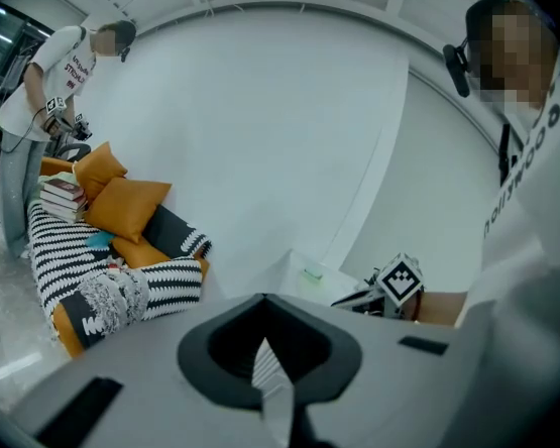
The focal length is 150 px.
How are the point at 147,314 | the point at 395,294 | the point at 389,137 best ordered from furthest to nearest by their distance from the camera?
the point at 389,137
the point at 147,314
the point at 395,294

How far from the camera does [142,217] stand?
590mm

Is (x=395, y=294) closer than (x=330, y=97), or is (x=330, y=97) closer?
(x=395, y=294)

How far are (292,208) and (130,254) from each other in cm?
80.0

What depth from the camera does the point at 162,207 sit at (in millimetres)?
735

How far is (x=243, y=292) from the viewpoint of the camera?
0.74 metres

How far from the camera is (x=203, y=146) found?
0.73m

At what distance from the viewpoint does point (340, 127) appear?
2.173 ft

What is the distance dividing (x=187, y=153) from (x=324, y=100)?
818 millimetres

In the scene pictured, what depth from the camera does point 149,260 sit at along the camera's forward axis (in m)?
0.53

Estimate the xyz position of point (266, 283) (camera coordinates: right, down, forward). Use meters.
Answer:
(-0.062, 0.295, 0.730)

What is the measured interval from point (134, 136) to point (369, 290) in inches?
63.76

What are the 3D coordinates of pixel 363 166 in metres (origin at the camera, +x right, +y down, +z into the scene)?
(0.405, -0.269, 0.665)

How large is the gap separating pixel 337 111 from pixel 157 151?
1.10 m

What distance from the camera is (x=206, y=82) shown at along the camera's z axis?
70.9cm

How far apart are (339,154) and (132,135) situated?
1.49m

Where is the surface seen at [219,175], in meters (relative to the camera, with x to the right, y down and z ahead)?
(-0.310, -0.255, 0.726)

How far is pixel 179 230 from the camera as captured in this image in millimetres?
692

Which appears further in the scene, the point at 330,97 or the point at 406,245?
the point at 406,245

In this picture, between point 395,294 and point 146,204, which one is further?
point 146,204

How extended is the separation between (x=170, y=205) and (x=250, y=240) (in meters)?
0.54

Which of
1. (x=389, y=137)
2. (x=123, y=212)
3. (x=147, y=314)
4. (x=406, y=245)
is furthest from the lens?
(x=406, y=245)

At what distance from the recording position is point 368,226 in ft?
2.77
